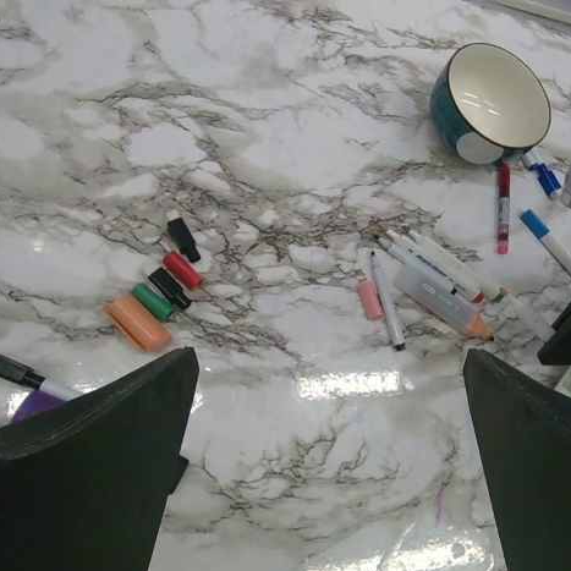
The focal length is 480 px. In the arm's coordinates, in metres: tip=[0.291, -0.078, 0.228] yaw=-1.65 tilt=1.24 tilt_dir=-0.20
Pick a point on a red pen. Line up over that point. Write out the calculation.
Red pen: at (503, 210)
Where the gripper would land: (241, 422)
Error right in the image ≈ 0.235 m
Error up in the image ≈ 0.208 m
Image right, in the arm's axes = (cos(yaw), sin(yaw)) = (cos(-1.65), sin(-1.65)) = (-0.079, -0.997)
Image up, in the arm's axes = (-sin(yaw), cos(yaw)) = (0.997, -0.079)
Move = error right × image right + error up × image up = 0.235 × (-0.079, -0.997) + 0.208 × (0.997, -0.079) = (0.189, -0.251) m
Target = tip + move = (0.291, -0.078) + (0.189, -0.251) = (0.480, -0.329) m
Length of the move = √(0.189² + (-0.251)²) = 0.314 m
Lined up before moving (within 0.02 m)? 0.314 ≥ 0.02, so no
